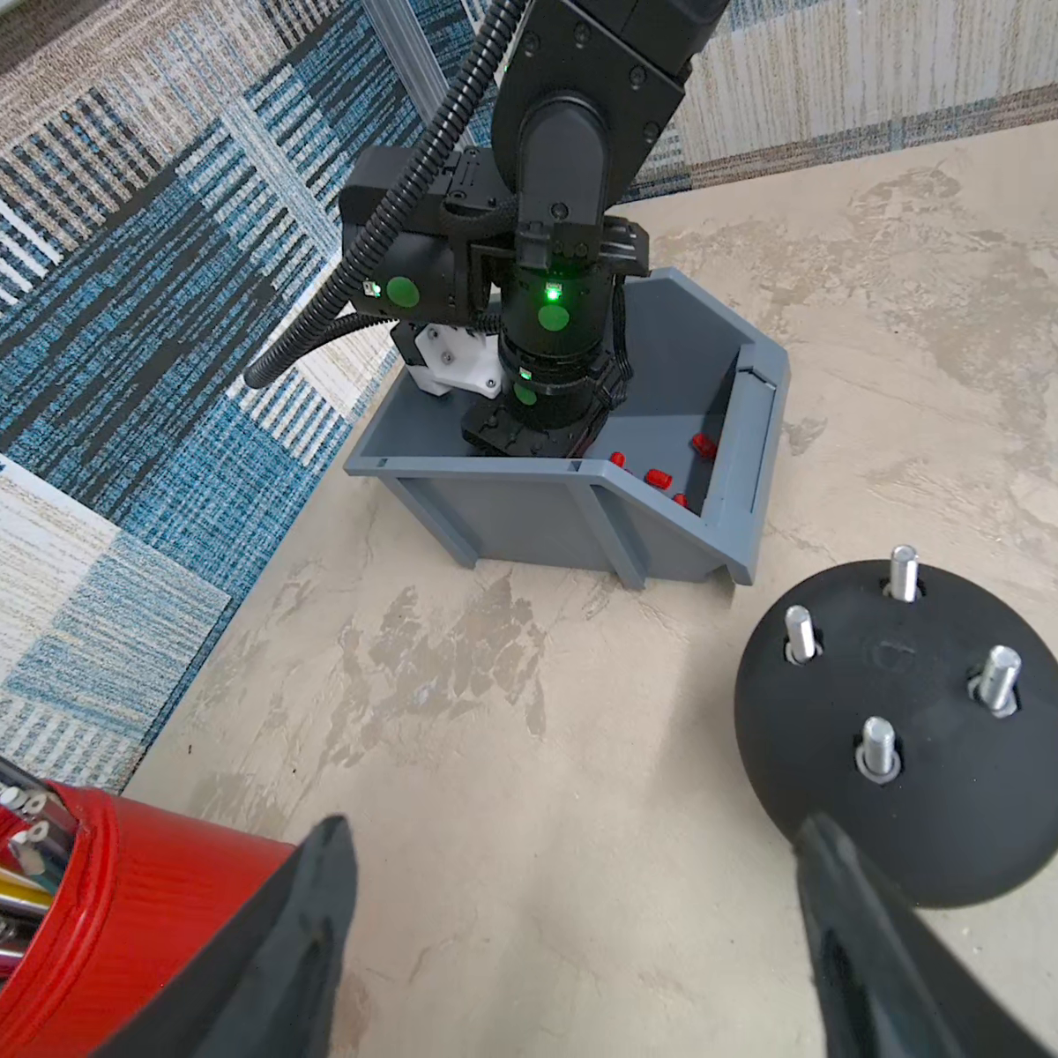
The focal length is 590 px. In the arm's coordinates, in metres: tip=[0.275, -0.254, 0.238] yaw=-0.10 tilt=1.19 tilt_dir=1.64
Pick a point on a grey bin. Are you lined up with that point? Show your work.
Grey bin: at (523, 514)
Spot straight below the gripper: (791, 962)
Offset right in the image ~ -0.102 m
Offset up in the image ~ 0.209 m
Image right, in the arm's axes = (cos(yaw), sin(yaw)) = (cos(-0.10), sin(-0.10)) = (0.995, -0.100)
Image up, in the arm's axes = (-sin(yaw), cos(yaw)) = (0.100, 0.995)
Move = offset right * image right + offset up * image up = -0.102 * (0.995, -0.100) + 0.209 * (0.100, 0.995) = (-0.081, 0.218) m
Target = tip + move = (0.275, -0.254) + (-0.081, 0.218) = (0.194, -0.036) m
Distance to move = sqrt((-0.081)**2 + 0.218**2) = 0.233 m
Lined up (within 0.02 m)? 0.233 >= 0.02, so no
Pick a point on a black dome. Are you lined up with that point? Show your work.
Black dome: at (915, 825)
Spot straight below the gripper: (791, 962)
Offset right in the image ~ 0.057 m
Offset up in the image ~ 0.025 m
Image right, in the arm's axes = (cos(yaw), sin(yaw)) = (cos(-0.10), sin(-0.10)) = (0.995, -0.100)
Image up, in the arm's axes = (-sin(yaw), cos(yaw)) = (0.100, 0.995)
Move = offset right * image right + offset up * image up = 0.057 * (0.995, -0.100) + 0.025 * (0.100, 0.995) = (0.059, 0.019) m
Target = tip + move = (0.275, -0.254) + (0.059, 0.019) = (0.334, -0.235) m
Distance to move = sqrt(0.059**2 + 0.019**2) = 0.062 m
Lined up (within 0.02 m)? 0.062 >= 0.02, so no
